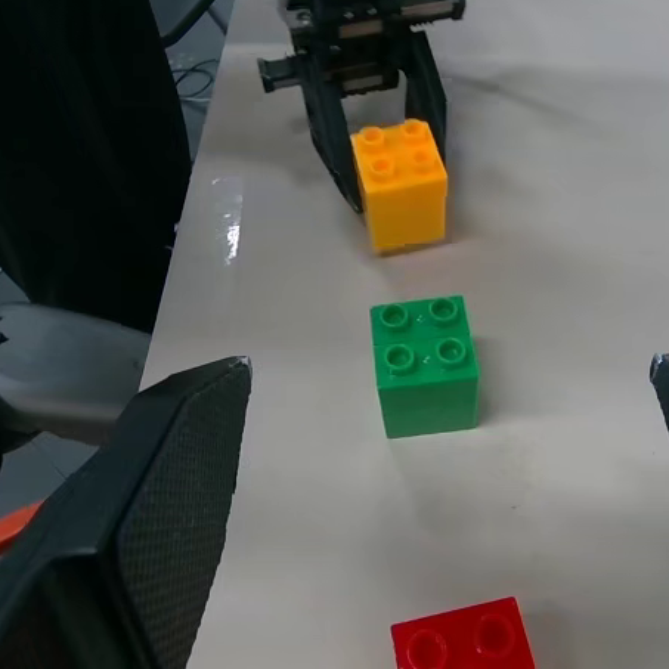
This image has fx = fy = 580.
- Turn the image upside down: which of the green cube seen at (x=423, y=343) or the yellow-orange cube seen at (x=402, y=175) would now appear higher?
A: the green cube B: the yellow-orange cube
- A
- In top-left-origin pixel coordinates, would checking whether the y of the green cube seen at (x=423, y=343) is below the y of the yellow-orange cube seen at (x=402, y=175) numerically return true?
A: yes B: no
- B
